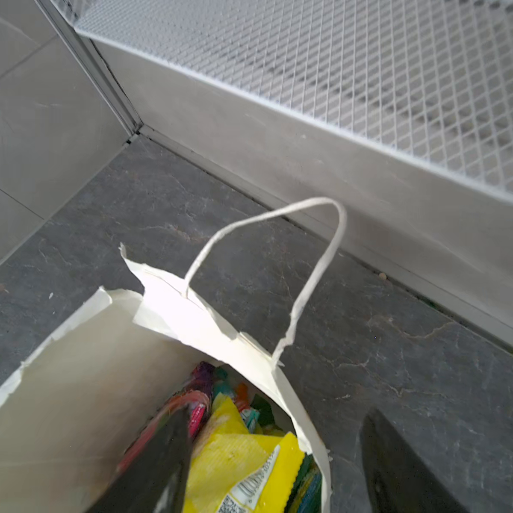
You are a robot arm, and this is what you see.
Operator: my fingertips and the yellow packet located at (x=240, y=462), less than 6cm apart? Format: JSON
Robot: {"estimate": false}
